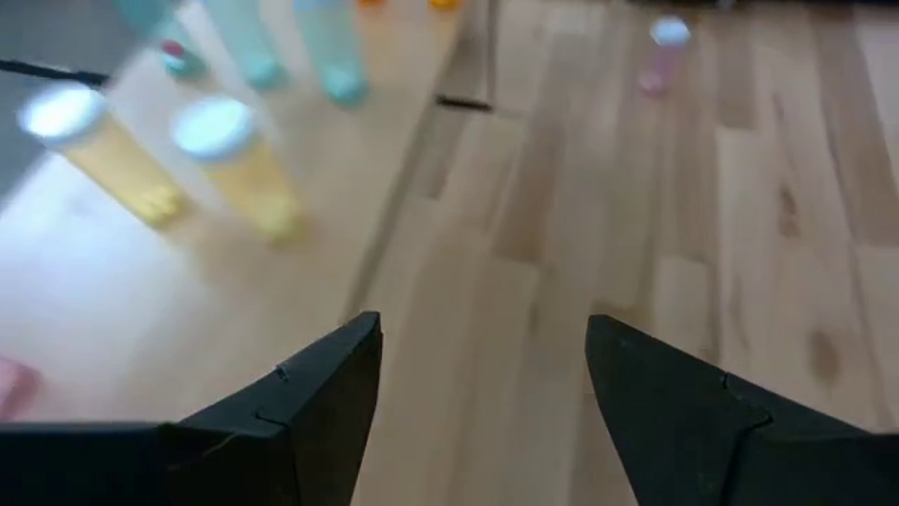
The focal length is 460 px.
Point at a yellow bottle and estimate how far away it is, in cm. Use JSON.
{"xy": [217, 135], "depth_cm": 15.3}
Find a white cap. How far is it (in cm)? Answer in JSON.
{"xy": [61, 114], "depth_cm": 16.7}
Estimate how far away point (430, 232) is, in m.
0.376
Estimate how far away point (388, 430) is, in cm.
30.2
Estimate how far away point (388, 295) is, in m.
0.351
